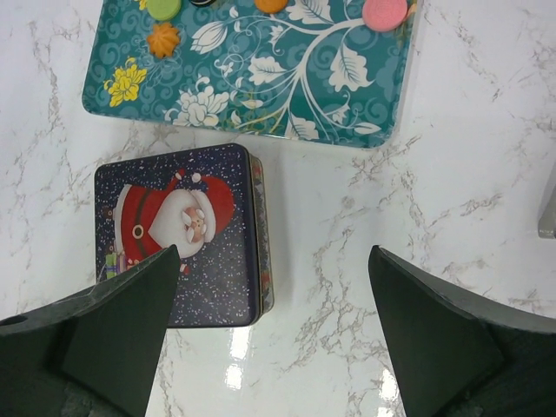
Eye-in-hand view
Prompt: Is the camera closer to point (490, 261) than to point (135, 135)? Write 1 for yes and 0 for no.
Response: 1

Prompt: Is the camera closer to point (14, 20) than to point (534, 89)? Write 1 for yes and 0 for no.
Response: 0

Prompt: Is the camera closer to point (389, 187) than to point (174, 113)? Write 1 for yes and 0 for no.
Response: 1

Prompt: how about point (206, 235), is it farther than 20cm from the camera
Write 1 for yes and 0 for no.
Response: 1

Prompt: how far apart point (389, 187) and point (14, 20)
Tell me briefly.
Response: The distance from point (389, 187) to point (14, 20) is 56.8cm.

